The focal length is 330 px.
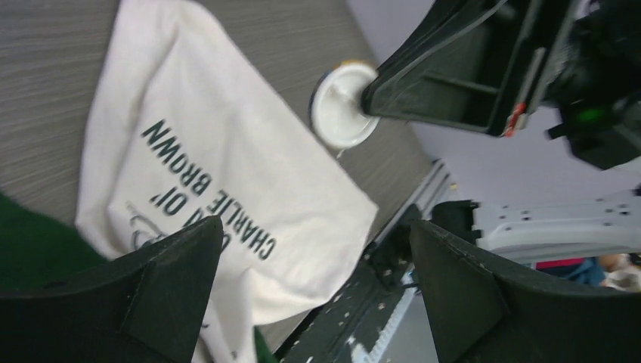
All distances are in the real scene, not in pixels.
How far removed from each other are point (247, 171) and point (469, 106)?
0.973 feet

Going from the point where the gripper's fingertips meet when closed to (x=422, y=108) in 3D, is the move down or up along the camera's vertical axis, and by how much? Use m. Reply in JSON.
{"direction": "up", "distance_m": 0.057}

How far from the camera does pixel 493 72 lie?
176mm

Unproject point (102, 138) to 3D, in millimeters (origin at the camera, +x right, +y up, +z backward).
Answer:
(-212, 43, -315)

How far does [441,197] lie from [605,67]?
551 millimetres

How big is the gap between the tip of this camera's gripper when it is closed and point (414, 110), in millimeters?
77

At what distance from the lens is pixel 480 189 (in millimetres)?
799

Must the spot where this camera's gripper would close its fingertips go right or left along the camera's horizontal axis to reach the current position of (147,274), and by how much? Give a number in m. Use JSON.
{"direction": "left", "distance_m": 0.042}

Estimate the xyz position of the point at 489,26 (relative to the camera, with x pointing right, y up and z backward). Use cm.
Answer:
(8.9, 8.2, -17.0)

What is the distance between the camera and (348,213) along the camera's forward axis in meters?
0.527

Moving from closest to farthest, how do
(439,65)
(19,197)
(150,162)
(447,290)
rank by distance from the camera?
(447,290) → (439,65) → (19,197) → (150,162)

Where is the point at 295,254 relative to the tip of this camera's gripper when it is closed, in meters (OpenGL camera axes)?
(-0.029, -0.078, -0.286)

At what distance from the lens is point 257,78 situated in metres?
0.480

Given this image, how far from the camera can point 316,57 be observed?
1.954 feet

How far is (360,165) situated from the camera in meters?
0.592

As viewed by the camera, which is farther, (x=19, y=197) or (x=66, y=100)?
(x=66, y=100)

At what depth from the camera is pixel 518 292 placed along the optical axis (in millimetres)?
68

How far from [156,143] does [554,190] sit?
0.776 meters

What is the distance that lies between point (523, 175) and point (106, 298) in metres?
0.826

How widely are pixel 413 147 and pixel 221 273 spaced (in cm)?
53.4

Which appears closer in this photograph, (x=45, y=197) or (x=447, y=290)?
(x=447, y=290)

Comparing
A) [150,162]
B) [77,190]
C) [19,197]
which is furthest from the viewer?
[150,162]

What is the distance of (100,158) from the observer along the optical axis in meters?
0.309

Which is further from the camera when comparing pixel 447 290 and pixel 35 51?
pixel 35 51

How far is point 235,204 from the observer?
0.393m

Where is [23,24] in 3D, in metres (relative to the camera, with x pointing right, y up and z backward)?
(-0.278, 0.148, -0.304)

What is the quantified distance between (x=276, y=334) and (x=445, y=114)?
32.4 centimetres
